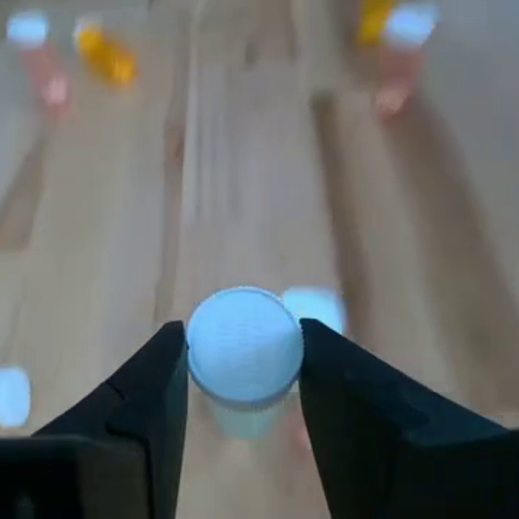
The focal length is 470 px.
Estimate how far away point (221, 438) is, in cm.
21.1
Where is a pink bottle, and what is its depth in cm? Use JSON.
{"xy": [404, 35], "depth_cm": 27.2}
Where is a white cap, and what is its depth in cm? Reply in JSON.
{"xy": [26, 26], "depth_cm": 31.7}
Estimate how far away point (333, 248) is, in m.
0.26
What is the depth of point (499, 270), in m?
0.24
